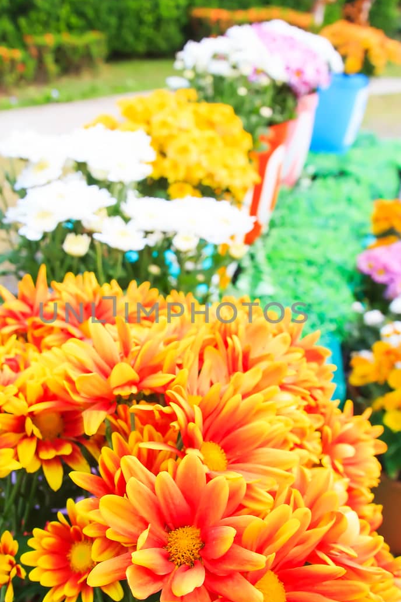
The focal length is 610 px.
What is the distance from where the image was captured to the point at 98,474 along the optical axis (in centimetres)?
92

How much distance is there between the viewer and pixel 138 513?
60cm

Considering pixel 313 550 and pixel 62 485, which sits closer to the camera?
pixel 313 550

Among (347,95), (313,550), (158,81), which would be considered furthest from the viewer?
(158,81)

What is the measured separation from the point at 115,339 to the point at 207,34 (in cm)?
1063

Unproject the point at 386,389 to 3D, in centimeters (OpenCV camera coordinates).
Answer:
(64, 31, 215)

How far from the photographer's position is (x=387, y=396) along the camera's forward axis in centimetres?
196

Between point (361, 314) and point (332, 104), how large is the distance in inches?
88.7

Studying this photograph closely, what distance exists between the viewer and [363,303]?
9.73 feet

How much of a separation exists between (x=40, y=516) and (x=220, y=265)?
0.85 metres

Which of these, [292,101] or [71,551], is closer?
[71,551]

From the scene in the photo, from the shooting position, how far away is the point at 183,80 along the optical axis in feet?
9.18

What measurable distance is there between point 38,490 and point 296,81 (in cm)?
269

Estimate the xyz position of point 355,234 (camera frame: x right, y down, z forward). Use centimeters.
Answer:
(80, -34, 323)

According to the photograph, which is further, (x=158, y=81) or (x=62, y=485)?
(x=158, y=81)

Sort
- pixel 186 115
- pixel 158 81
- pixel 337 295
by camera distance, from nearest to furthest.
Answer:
pixel 186 115 → pixel 337 295 → pixel 158 81

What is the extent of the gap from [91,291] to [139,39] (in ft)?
31.8

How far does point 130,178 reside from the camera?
1.38m

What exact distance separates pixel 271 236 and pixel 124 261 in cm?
139

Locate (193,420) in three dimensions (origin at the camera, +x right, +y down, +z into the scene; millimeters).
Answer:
(-8, 135, 694)

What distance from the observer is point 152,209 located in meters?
1.33

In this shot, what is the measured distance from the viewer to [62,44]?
7925 mm

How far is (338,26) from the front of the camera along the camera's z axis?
501cm
